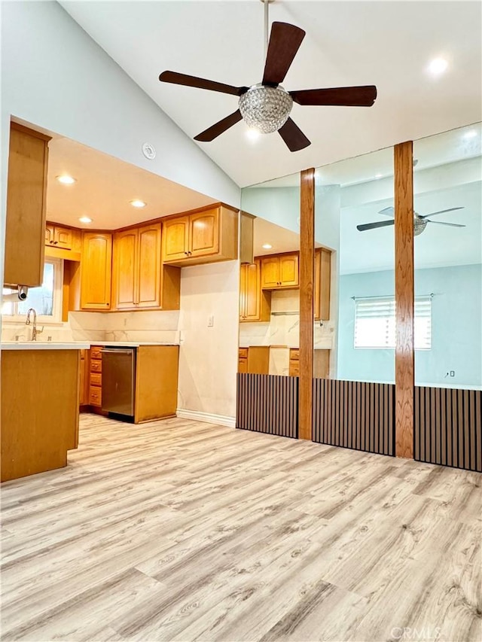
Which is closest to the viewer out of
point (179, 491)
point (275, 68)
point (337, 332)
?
point (275, 68)

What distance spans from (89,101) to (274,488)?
3.01 meters

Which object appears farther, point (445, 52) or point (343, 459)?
point (343, 459)

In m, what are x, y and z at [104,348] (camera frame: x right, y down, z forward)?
(-1.64, 0.33, 4.85)

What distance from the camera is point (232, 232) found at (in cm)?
434

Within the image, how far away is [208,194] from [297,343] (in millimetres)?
1710

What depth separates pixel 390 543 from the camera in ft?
6.08

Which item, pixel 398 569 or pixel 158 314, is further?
pixel 158 314

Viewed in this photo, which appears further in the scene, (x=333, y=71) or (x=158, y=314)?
(x=158, y=314)

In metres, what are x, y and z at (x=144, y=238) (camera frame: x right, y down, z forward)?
(-1.18, -1.00, 4.94)

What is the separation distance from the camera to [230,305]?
4.44 meters

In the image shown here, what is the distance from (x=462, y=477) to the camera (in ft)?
9.23

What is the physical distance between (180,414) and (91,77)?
3.49 metres

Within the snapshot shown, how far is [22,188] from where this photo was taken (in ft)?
9.00

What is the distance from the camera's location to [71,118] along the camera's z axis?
2.86 metres

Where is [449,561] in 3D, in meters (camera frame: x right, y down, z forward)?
(0.88, 1.02, 1.70)

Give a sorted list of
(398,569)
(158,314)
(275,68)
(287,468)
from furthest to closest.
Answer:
(158,314) > (287,468) > (275,68) > (398,569)

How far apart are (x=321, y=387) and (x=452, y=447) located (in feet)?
3.77

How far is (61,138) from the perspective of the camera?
9.45ft

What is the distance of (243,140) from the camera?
144 inches

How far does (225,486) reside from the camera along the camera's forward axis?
2.54 meters

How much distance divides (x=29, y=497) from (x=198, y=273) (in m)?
3.03

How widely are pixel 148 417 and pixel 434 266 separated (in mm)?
3297
